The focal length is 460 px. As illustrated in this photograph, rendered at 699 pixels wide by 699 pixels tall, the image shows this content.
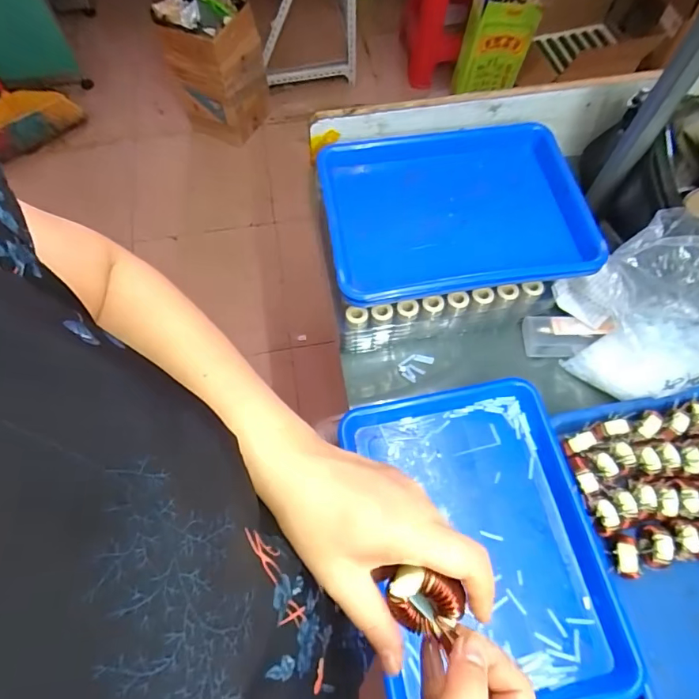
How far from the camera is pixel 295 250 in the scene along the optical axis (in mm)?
1543

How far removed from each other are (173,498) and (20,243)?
0.151 meters

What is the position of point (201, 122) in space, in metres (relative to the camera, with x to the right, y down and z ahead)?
(-0.536, -0.822, 1.652)

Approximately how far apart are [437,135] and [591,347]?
1.137ft

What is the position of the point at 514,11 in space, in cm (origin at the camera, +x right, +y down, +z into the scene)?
(47.6, -97.6, 132.0)

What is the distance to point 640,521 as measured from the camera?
0.506 meters

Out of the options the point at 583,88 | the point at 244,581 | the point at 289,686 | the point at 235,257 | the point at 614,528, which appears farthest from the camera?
the point at 235,257

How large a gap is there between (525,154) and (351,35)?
133.4cm

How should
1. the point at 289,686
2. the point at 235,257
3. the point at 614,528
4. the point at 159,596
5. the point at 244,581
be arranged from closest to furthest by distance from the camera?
the point at 159,596
the point at 244,581
the point at 289,686
the point at 614,528
the point at 235,257

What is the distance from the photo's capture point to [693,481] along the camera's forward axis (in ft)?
1.691

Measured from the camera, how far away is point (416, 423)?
566mm

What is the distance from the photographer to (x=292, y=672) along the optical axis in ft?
0.776

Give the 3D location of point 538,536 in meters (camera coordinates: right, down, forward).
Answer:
(0.210, 0.208, 0.509)

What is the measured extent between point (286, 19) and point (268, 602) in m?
1.806

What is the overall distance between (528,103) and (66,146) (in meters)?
1.755

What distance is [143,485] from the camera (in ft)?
0.570

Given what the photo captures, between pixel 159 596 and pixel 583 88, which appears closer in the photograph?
pixel 159 596

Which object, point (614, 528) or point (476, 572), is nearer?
point (476, 572)

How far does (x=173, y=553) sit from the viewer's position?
0.174m

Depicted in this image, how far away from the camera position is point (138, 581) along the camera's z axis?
162 millimetres

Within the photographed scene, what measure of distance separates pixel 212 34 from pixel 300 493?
5.081 feet

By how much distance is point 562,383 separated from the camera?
0.589 meters
